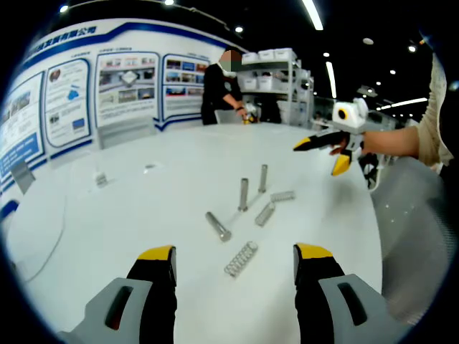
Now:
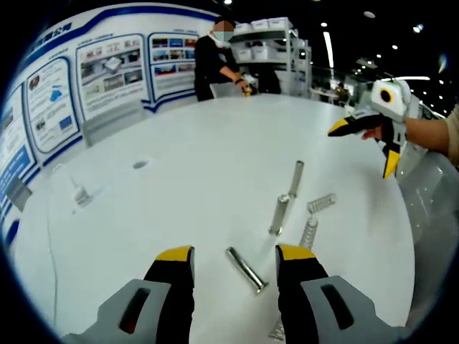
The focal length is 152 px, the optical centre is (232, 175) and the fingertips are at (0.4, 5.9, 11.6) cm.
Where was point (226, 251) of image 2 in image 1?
[206, 214]
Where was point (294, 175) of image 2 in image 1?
[261, 175]
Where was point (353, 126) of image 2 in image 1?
[315, 142]
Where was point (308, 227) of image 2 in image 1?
[266, 209]
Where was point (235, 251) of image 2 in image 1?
[212, 214]
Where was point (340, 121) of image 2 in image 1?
[304, 139]
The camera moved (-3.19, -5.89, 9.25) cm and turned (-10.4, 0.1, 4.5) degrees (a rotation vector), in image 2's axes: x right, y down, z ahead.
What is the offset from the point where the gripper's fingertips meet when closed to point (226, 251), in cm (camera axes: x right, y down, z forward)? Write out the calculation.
In image 1: (206, 214)
Lens distortion: small
Without the rotation = (206, 214) rotated by (10.4, -0.1, -4.5) degrees = (208, 187)
Parallax in y = 187 - 251 = -64 px
Pixels from centre = 187 - 175 = 12 px
Depth = (focal length * move down - pixels from centre * move ahead) / parallax = (152 * (-5.89) - 12 * 9.25) / (-64) = (-895.28 - 111) / (-64) = -1006.28 / (-64) = 15.7 cm
Right of the camera ≈ -0.6 cm
Down from the camera ≈ 8.6 cm
From the fingertips = (right, down, depth) - fingertips = (-0.6, 8.6, 15.7) - (0.4, 5.9, 11.6) = (-1.0, 2.7, 4.1) cm
Is that point where the fingertips would close? no
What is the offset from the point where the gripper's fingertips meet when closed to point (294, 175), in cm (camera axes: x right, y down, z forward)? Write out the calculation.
In image 1: (261, 175)
Lens distortion: too large to triangulate
Depth by eye ≈ 19.9 cm
Right of the camera ≈ 8.6 cm
Down from the camera ≈ 0.0 cm
From the fingertips = (right, down, depth) - fingertips = (8.6, 0.0, 19.9) - (0.4, 5.9, 11.6) = (8.2, -5.9, 8.3) cm
Is that point where the fingertips would close? no
